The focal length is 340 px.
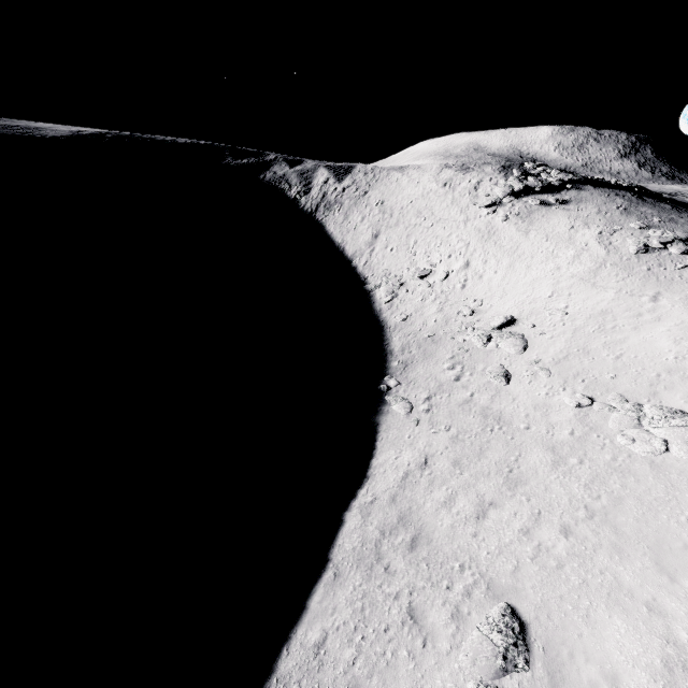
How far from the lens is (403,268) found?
3059cm

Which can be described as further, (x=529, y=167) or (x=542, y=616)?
(x=529, y=167)

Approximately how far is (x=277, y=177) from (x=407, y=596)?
1721 inches

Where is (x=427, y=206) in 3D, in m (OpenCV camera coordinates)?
(8.42, -13.85, 34.75)

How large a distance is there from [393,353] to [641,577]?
1566cm

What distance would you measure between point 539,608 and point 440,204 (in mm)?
33452

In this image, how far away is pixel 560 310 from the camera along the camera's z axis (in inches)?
836

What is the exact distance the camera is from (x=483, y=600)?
8.60m

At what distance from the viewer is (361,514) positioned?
11750 mm

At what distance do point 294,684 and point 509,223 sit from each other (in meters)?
32.8

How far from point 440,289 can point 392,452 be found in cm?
1649

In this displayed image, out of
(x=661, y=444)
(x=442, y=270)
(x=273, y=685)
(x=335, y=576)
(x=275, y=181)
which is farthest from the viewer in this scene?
(x=275, y=181)

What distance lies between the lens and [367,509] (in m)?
12.0

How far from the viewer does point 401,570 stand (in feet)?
31.7

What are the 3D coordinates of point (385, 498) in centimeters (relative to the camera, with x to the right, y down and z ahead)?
(149, 556, 1239)

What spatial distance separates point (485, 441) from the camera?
14383mm

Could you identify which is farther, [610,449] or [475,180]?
[475,180]

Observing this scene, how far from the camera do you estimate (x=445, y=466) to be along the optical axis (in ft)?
44.4

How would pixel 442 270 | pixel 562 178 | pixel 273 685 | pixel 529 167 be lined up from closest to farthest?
pixel 273 685 → pixel 442 270 → pixel 562 178 → pixel 529 167

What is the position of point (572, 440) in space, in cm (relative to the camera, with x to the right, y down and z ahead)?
(884, 372, 1330)

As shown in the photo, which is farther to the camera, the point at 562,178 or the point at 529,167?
the point at 529,167

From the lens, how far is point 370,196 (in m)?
38.3

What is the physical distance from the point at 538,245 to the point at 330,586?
27849 mm
